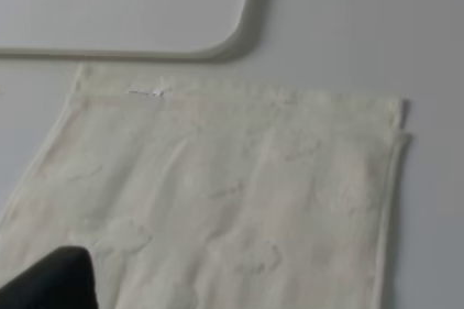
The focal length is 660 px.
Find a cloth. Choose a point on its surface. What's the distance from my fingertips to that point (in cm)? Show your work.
Where the fingertips would meet: at (354, 268), depth ~ 12.0 cm
Cloth: at (224, 202), depth ~ 42.6 cm
Forward = object depth - fingertip depth = 42.6 - 12.0 = 30.6 cm
Right of the fingertips ~ -7.1 cm
Down from the fingertips ~ 3.6 cm
Distance = sqrt(forward**2 + right**2 + down**2) = sqrt(30.6**2 + (-7.1)**2 + 3.6**2) = 31.6 cm
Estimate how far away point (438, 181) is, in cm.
42.8
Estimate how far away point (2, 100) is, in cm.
50.5
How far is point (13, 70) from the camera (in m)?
0.528
